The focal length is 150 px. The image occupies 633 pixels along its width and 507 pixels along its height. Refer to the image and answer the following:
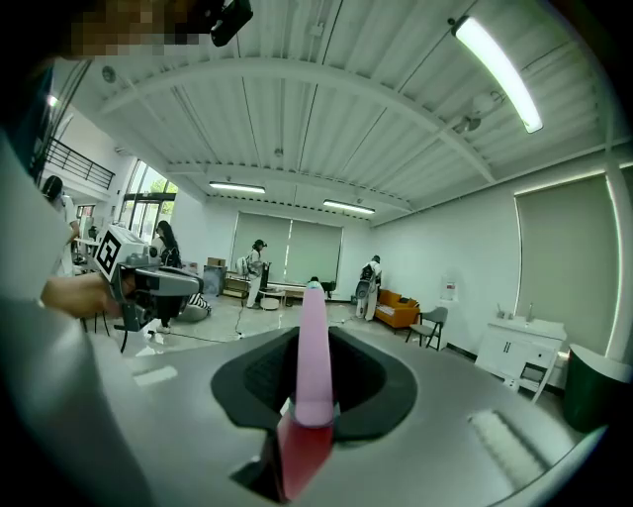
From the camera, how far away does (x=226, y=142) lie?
1822mm

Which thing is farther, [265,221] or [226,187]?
[265,221]

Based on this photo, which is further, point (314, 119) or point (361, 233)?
point (361, 233)

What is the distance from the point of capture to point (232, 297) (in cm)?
390.6

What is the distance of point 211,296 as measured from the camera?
3.595 metres

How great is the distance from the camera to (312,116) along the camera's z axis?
139.8 cm

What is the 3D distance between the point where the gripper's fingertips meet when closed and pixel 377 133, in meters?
2.231

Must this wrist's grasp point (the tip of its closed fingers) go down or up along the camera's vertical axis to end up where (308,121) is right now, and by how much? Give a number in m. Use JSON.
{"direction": "up", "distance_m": 1.657}

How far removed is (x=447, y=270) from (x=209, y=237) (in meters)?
6.416

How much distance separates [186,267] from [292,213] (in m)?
3.832

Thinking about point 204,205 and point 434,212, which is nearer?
point 434,212

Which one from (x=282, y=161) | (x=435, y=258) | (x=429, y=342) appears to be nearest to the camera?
(x=429, y=342)

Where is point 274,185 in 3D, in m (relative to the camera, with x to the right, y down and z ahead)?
(-1.017, -1.633, 3.389)

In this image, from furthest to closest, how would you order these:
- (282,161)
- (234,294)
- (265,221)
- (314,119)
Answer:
(265,221), (234,294), (282,161), (314,119)

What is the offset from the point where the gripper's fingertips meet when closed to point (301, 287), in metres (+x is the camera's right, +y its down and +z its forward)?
(-0.493, 1.092, 4.728)

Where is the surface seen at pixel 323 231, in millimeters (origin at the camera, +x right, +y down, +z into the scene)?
(258, -740, 5070)

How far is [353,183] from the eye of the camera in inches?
113.27

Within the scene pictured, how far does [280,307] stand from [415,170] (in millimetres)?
4234

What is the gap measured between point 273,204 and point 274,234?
0.977 m

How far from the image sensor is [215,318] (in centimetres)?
243.0

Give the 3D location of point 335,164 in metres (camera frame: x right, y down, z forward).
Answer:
(0.332, -1.507, 2.338)

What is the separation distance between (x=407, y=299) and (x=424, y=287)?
52.1 cm

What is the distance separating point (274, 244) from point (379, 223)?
3.514 m

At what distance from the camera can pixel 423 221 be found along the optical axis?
3.096 meters

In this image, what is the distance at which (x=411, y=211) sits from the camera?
10.597 ft

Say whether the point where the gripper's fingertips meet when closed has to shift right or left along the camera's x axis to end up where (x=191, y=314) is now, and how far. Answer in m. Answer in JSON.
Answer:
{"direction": "left", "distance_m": 2.180}

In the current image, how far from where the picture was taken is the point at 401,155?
181.9cm
